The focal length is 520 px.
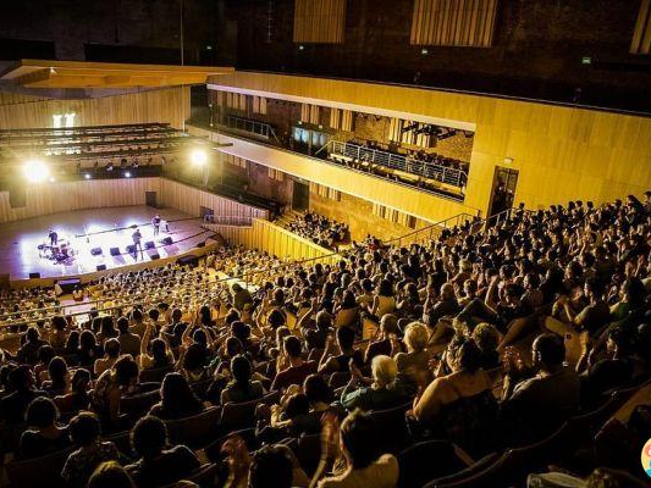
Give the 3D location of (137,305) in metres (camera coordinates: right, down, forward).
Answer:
(-3.02, 0.99, 8.38)

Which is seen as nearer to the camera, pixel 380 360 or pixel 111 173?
pixel 380 360

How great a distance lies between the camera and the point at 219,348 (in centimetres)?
591

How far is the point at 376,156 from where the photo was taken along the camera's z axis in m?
17.3

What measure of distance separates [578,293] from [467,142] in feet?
34.9

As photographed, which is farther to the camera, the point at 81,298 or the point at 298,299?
the point at 81,298

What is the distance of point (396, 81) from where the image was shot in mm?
17647

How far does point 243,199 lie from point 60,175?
23.6ft

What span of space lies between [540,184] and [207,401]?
1015 cm

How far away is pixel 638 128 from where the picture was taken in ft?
33.7

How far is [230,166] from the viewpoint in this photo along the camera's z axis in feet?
83.4

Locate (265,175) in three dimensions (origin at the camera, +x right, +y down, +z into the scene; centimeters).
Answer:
(-270, -311, 2345)

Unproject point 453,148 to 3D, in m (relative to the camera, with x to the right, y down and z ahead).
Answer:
(3.94, -2.94, 15.90)

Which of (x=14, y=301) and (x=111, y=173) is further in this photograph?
(x=111, y=173)

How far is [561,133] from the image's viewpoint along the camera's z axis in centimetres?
1155

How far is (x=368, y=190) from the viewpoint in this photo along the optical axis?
1692 cm

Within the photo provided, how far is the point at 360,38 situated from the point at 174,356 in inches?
615

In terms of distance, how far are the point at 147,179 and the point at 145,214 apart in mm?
2017

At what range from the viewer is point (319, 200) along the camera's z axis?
2124 centimetres

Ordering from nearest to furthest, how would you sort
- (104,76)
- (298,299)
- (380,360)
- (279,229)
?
(380,360) < (298,299) < (104,76) < (279,229)

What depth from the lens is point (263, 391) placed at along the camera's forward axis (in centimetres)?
415

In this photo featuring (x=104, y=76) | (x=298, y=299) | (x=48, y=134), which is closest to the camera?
(x=298, y=299)

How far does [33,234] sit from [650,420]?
22330mm
